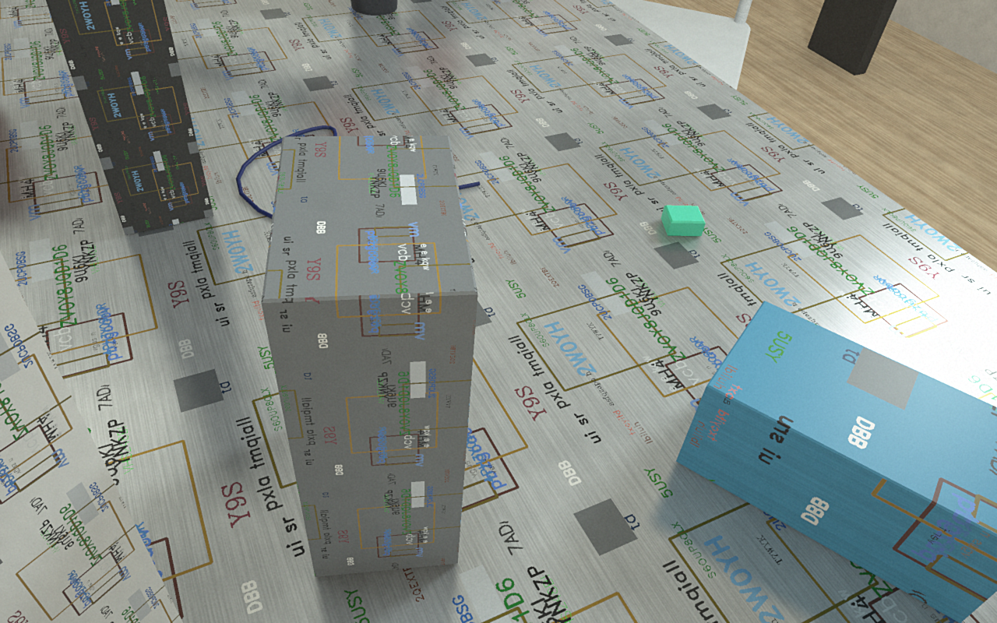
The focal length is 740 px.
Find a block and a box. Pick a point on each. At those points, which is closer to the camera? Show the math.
Block: at (682, 220), depth ≈ 51.2 cm
Box: at (373, 346), depth ≈ 22.8 cm
Compare the depths: 22.8 < 51.2
Answer: box
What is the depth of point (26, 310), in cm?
15.9
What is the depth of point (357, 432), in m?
0.256
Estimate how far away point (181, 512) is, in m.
0.338
